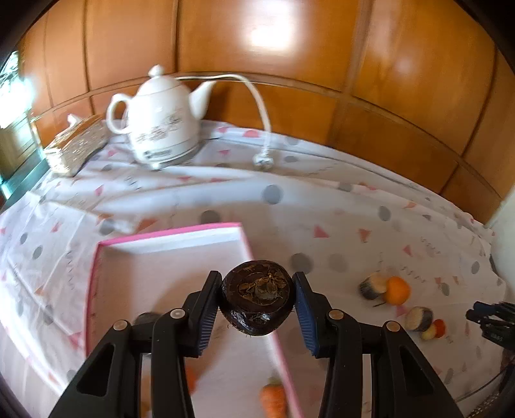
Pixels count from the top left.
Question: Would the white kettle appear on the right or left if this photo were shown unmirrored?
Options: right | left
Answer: left

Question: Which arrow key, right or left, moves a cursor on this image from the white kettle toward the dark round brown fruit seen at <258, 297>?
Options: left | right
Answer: right

